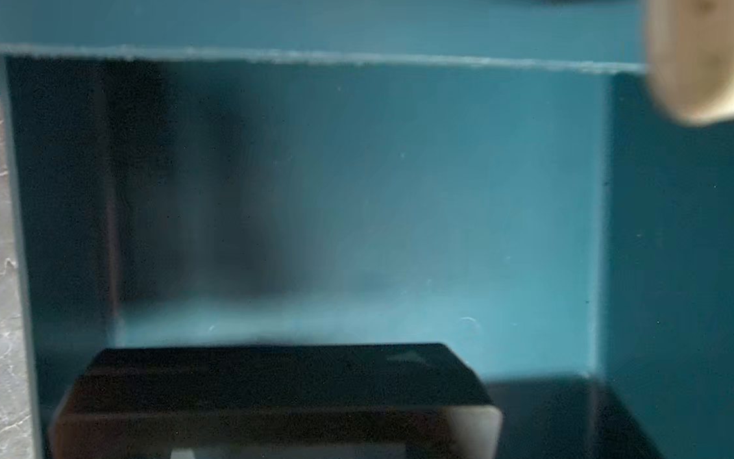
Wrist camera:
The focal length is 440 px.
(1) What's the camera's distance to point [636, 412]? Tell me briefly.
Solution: That's 171 mm.
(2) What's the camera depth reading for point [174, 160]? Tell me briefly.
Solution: About 136 mm.
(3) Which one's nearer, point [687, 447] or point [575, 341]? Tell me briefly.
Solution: Point [687, 447] is closer to the camera.
